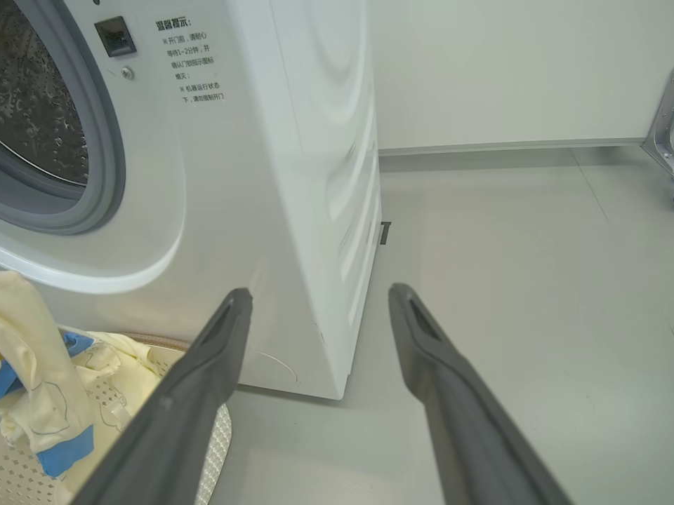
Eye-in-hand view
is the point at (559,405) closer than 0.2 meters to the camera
No

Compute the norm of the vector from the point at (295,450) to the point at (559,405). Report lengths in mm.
That's roughly 342 millimeters.

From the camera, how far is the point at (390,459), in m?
0.423 meters, roughly.

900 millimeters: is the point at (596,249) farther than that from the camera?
No

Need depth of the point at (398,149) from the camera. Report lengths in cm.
It's roughly 80.2 centimeters from the lens.

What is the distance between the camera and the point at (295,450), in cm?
Estimated at 44.7 centimeters.

